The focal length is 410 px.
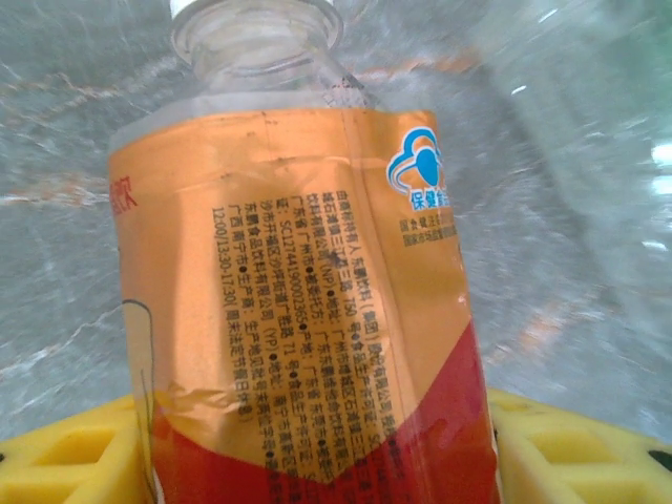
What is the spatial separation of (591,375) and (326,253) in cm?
13.5

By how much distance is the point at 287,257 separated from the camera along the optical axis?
6.0 centimetres

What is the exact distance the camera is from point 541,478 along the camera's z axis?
5.6cm

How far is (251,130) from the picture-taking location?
61 millimetres

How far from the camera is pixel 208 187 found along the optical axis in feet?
0.196

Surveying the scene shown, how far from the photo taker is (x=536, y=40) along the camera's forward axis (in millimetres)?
148

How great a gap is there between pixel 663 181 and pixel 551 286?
0.060 meters

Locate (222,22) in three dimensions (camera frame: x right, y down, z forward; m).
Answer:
(-0.020, -0.042, 0.074)

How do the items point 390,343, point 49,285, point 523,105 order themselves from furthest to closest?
point 523,105
point 49,285
point 390,343

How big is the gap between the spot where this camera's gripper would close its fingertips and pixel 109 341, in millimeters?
79

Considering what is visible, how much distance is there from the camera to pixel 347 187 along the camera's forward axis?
62mm

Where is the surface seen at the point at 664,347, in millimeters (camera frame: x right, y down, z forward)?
(122, 34, 150)

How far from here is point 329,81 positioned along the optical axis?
0.221 ft

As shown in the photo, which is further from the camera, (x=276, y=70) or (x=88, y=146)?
(x=88, y=146)

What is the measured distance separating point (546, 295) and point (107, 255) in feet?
0.486

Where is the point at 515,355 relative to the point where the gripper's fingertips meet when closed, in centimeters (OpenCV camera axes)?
(6.3, 0.1, 5.0)

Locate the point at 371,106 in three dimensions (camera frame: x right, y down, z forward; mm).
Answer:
(6, -23, 66)

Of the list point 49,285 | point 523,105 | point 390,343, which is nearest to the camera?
point 390,343

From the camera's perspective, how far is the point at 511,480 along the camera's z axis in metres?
0.062

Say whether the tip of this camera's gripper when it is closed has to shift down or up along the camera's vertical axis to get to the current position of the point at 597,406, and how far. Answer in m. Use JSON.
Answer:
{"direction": "down", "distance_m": 0.020}

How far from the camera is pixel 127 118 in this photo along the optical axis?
0.429ft

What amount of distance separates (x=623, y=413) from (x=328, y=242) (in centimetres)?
14.9

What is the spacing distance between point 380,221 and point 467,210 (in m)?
0.090

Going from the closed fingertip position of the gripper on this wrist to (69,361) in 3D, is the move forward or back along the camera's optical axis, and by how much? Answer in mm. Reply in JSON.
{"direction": "forward", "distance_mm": 33}

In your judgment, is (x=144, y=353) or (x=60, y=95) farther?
(x=60, y=95)

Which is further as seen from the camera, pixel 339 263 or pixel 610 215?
pixel 610 215

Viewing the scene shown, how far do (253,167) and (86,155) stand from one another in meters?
0.096
